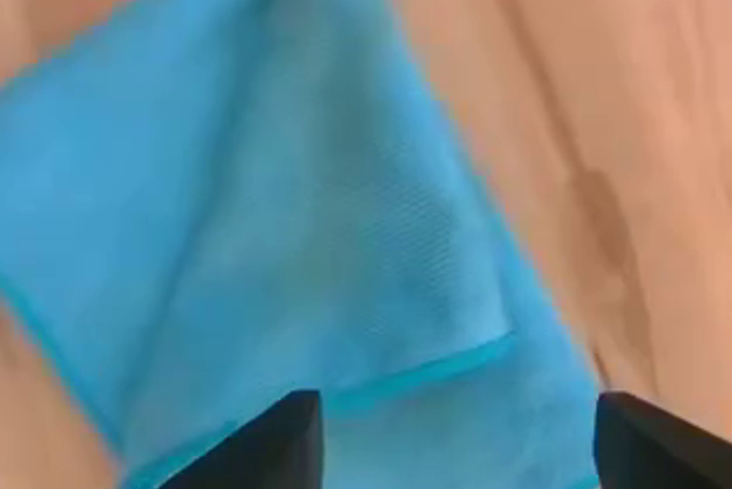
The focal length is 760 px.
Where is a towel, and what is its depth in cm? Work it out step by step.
Position in the image: (206, 195)
Edge pixels: (88, 416), (469, 168)
Apparent size = sqrt((469 - 88)**2 + (416 - 168)**2) = 455 px
Physical size ~ 14.0 cm
Distance from the camera = focal length * physical size / apparent size = 760 * 14.0 / 455 = 23.4 cm
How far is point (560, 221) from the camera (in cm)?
24.0
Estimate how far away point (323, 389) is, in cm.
22.9
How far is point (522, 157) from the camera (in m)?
0.238
